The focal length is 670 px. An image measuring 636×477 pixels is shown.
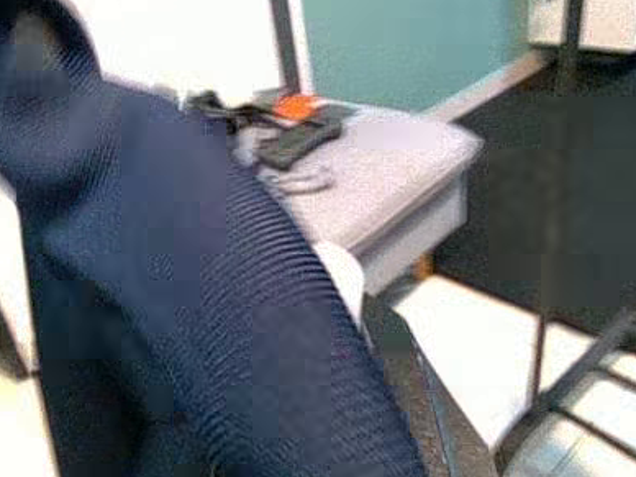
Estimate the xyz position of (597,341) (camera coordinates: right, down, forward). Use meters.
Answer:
(0.412, 0.152, 1.014)

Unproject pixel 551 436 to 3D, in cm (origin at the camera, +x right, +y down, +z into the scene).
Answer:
(35.4, 30.2, 104.4)

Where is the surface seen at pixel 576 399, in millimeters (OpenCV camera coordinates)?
(407, 254, 1087)

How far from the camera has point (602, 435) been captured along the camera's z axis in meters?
0.934

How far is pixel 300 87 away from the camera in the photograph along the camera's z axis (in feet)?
4.922

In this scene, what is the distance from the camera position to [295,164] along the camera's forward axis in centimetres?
112.8

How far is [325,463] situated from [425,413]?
12 millimetres

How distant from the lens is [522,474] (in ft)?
3.288

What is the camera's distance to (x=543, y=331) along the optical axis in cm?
86.3

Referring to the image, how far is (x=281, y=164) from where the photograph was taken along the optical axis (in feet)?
3.613

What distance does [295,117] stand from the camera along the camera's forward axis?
1.269 meters

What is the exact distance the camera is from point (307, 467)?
0.066 metres

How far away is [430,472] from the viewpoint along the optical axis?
69 millimetres
